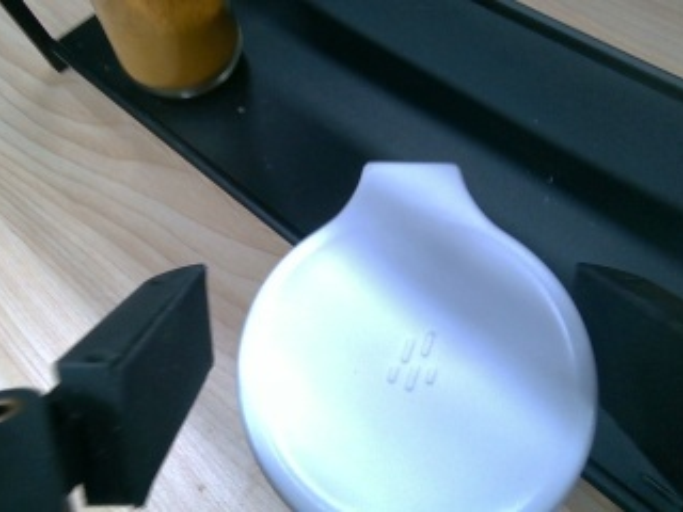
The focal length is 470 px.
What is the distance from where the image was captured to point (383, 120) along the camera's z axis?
24.4 centimetres

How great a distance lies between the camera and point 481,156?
23.1cm

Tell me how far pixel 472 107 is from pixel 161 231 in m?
0.175

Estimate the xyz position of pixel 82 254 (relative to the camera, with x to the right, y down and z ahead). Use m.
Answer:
(-0.132, -0.001, 0.236)

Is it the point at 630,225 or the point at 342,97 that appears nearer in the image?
the point at 630,225

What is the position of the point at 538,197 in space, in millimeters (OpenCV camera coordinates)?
(94, -28, 220)

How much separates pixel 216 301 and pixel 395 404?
0.539 ft

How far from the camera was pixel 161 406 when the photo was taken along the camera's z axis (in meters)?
0.075

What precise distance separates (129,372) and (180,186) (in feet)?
0.659

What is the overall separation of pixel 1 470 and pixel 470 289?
2.70 inches

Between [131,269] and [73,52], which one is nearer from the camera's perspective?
[131,269]

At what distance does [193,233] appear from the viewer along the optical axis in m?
0.237

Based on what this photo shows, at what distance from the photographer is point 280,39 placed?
10.74 inches

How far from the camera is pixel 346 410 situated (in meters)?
0.072

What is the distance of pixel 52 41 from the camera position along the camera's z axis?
27.5 centimetres

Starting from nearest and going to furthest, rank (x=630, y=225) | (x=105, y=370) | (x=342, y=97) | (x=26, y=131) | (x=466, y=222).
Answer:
(x=105, y=370), (x=466, y=222), (x=630, y=225), (x=342, y=97), (x=26, y=131)

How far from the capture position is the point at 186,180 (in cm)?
25.1

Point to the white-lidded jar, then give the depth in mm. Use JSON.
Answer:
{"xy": [419, 357], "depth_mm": 75}
